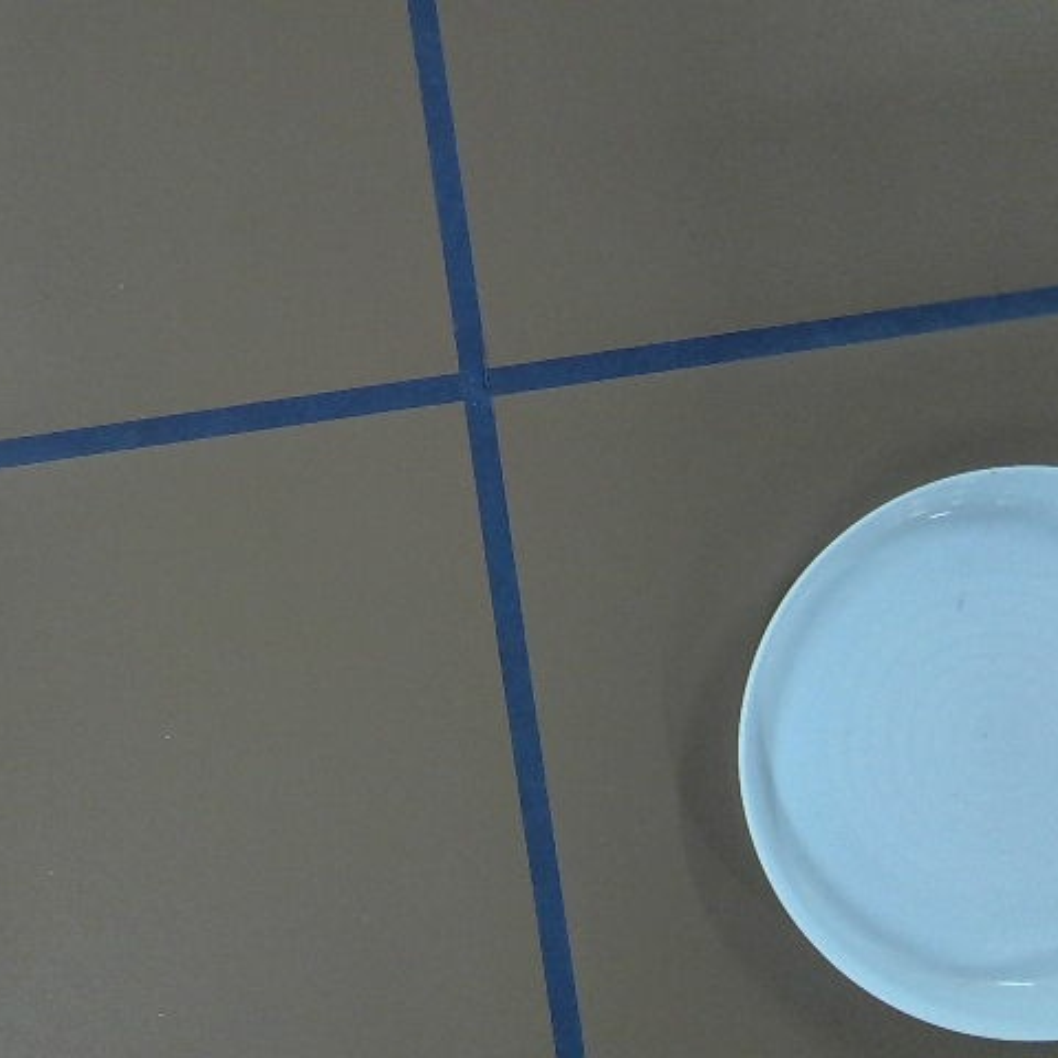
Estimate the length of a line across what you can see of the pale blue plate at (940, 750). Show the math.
True span ≈ 17.6 cm
Opposite edges: (915, 490), (915, 1017)
Span in pixels = 1017 - 490 = 527 px
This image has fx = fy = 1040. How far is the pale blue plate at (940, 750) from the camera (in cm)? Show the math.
Distance = focal length · true span / span in pixels = 1040 · 17.6 / 527 = 34.7 cm
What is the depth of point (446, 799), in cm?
36.6
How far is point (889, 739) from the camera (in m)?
0.354
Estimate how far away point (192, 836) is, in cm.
37.1
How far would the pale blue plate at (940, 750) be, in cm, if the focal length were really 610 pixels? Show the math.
Distance = focal length · true span / span in pixels = 610 · 17.6 / 527 = 20.4 cm
